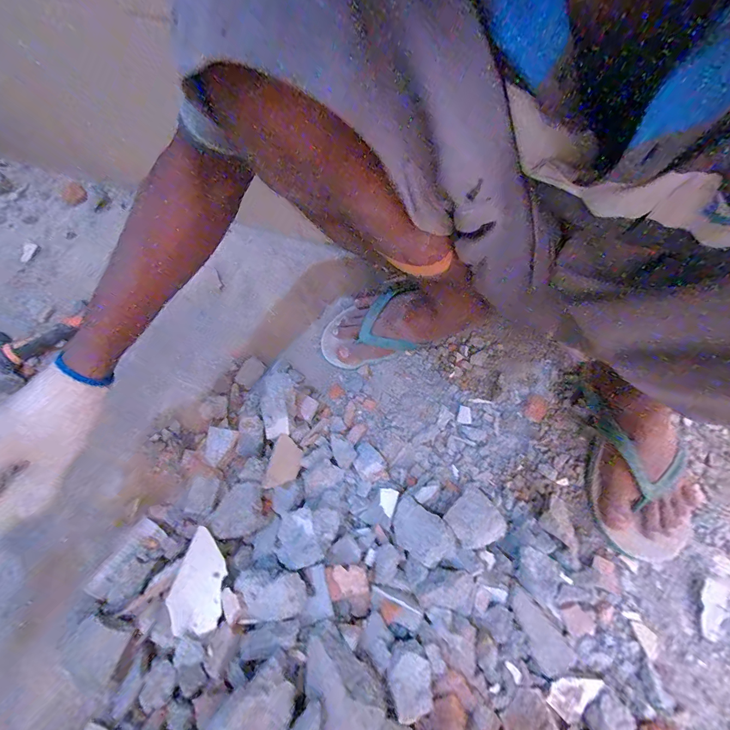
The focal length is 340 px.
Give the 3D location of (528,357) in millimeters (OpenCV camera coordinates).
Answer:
(252, -11, 526)

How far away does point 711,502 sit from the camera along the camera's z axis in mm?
425

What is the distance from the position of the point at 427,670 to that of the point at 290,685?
0.410ft

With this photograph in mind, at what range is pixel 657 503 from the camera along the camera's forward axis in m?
0.401

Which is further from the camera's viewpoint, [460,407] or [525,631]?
[460,407]

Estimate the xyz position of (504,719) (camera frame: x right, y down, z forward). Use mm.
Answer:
(135, 342, 328)

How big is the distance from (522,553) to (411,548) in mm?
128

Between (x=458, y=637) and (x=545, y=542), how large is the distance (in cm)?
14.6

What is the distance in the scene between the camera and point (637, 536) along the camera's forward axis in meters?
0.385

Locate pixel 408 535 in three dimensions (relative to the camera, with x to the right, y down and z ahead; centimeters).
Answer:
(5.1, 19.9, 39.5)

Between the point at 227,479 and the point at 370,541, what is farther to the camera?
the point at 227,479

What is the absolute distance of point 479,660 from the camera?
1.117 ft

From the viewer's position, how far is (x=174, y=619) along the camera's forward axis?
337 mm

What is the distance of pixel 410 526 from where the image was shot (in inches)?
15.80

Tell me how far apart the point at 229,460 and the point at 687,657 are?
556mm

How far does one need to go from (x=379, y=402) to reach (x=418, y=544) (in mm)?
189

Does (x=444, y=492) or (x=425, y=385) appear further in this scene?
(x=425, y=385)

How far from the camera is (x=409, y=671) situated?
0.312 m

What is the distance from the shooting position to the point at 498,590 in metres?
0.363

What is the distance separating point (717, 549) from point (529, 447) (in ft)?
0.748

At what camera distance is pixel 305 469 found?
43.9cm
